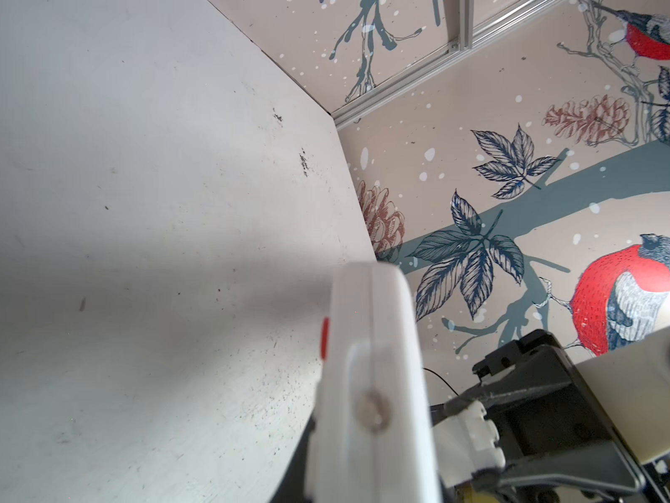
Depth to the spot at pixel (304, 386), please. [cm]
I'd say 37.3 cm.
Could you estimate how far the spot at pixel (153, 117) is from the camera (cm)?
About 30.1 cm.
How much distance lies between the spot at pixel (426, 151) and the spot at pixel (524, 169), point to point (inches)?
That's roughly 10.2 in.
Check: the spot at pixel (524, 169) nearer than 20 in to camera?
no
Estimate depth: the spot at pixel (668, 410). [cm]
About 12.4 cm.
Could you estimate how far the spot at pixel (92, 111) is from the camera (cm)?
Somewhere near 25.0 cm.
